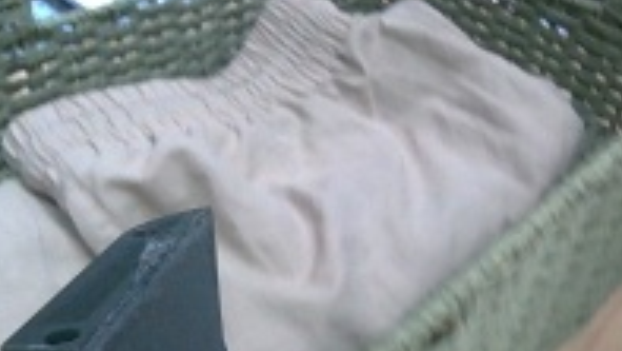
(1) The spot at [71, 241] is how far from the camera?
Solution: Around 0.265m.
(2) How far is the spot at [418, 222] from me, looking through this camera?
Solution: Estimated at 0.297m.
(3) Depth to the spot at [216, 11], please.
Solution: About 0.396m from the camera.
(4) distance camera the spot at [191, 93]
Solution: 0.349m from the camera.
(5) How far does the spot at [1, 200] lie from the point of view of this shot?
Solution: Approximately 0.274m.
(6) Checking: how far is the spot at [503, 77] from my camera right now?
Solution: Close to 0.344m.
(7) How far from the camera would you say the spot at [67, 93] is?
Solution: I'd estimate 0.362m.
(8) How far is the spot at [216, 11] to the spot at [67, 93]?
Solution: My estimate is 0.091m.
